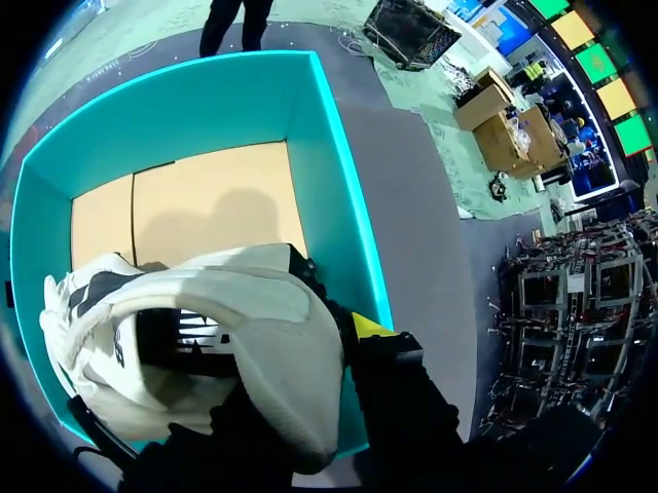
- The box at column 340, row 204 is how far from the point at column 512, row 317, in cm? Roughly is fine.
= 207
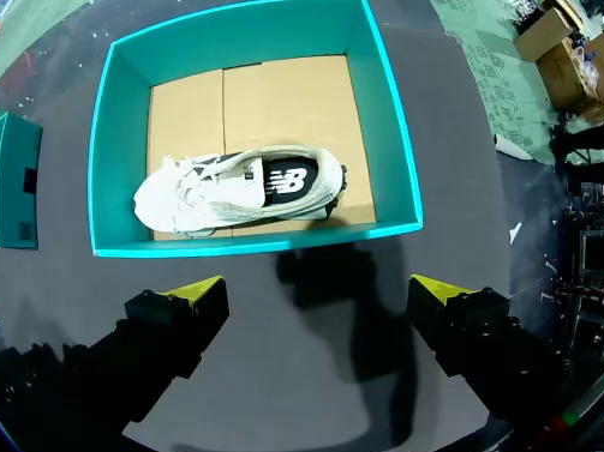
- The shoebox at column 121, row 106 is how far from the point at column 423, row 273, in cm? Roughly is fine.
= 53
